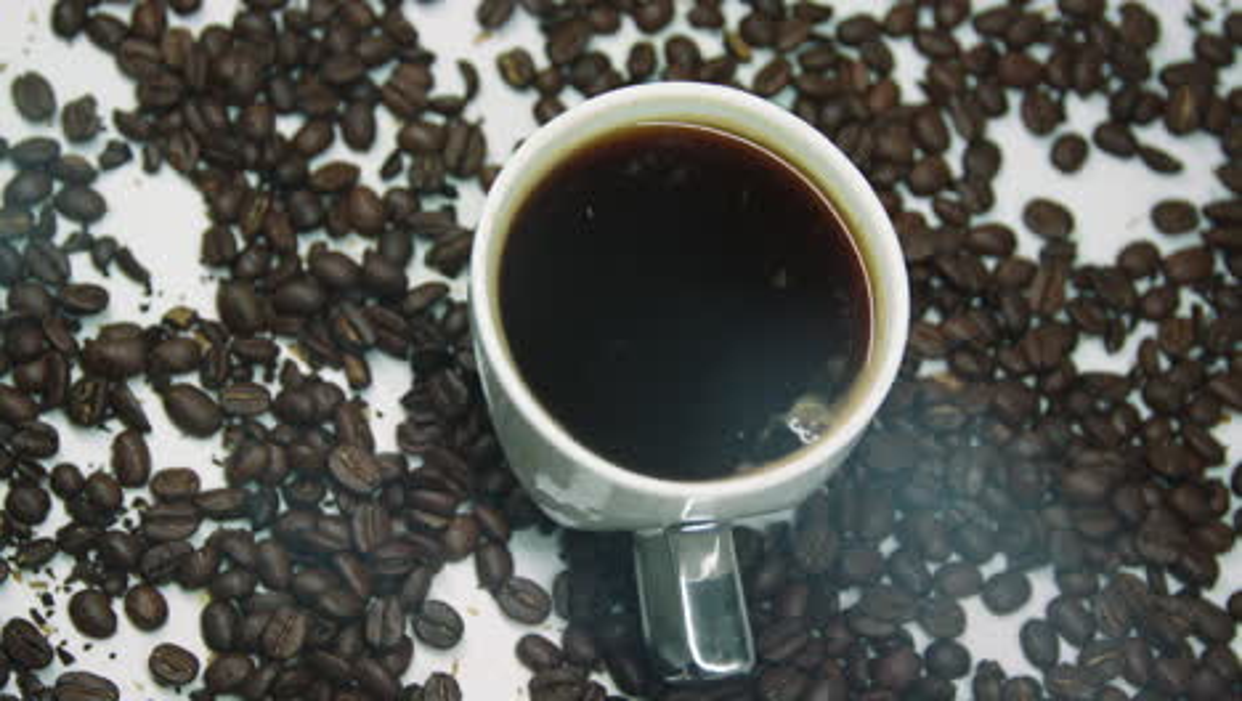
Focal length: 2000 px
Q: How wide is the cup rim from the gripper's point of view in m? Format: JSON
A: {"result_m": 0.083}
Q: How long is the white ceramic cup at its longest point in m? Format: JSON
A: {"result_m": 0.114}
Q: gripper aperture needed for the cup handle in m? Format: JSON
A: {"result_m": 0.020}
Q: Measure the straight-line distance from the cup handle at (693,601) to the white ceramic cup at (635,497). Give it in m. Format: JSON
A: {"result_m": 0.037}
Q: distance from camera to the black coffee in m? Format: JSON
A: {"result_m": 0.399}
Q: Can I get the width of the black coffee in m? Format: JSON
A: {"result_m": 0.073}
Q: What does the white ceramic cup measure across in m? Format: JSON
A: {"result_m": 0.078}
